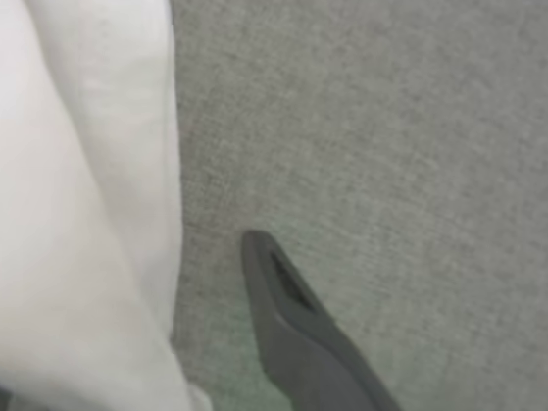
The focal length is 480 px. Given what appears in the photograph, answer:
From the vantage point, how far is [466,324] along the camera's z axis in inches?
5.40

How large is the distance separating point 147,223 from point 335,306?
5.1 centimetres

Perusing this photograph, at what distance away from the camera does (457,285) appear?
5.35 inches

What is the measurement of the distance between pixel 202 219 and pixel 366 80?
0.173 ft

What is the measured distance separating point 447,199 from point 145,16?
0.087 meters

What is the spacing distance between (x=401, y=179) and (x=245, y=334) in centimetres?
5.4

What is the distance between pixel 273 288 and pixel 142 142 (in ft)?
0.125

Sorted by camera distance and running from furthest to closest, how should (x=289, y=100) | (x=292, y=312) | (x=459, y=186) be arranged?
1. (x=459, y=186)
2. (x=289, y=100)
3. (x=292, y=312)

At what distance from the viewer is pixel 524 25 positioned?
0.149 metres

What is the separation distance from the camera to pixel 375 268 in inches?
4.91

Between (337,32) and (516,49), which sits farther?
(516,49)

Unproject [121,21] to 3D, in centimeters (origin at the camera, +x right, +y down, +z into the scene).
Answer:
(-2.9, -3.7, 9.0)

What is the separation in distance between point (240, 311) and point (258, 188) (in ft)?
0.091

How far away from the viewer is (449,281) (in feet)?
0.442

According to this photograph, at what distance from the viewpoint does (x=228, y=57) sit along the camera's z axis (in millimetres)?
107

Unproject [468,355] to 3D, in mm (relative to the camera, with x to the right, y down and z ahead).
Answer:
(48, 39, 138)

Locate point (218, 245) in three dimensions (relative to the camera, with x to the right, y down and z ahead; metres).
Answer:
(-0.012, 0.009, 0.106)

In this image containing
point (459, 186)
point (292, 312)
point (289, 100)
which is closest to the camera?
point (292, 312)

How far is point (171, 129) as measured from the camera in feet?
0.318

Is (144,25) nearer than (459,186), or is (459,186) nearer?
(144,25)

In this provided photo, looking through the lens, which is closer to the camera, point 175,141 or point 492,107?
point 175,141

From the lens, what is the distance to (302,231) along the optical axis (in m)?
0.116

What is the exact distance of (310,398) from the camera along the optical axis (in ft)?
0.256
